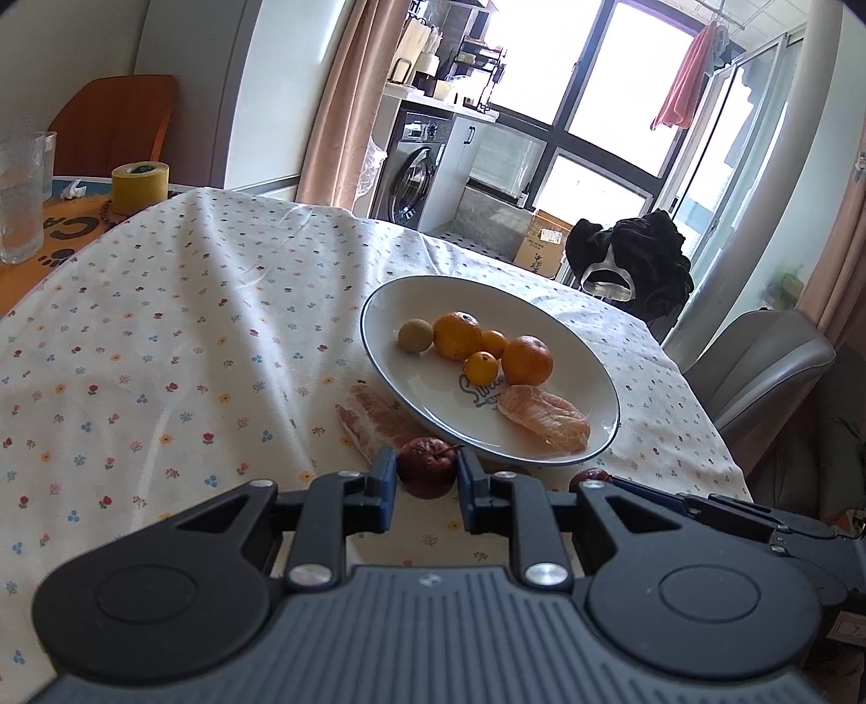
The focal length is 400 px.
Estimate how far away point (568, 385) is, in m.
0.327
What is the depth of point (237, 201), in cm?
46.3
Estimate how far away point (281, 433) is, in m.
0.210
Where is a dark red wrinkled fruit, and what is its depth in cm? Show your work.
Position in the image: (427, 465)
Opposite edges: (423, 499), (429, 437)
Span in pixels = sqrt((429 - 423)^2 + (499 - 437)^2) = 62 px
Physical span: about 2.2 cm
Depth = focal length * physical span / span in pixels = 400 * 2.2 / 62 = 14.2 cm
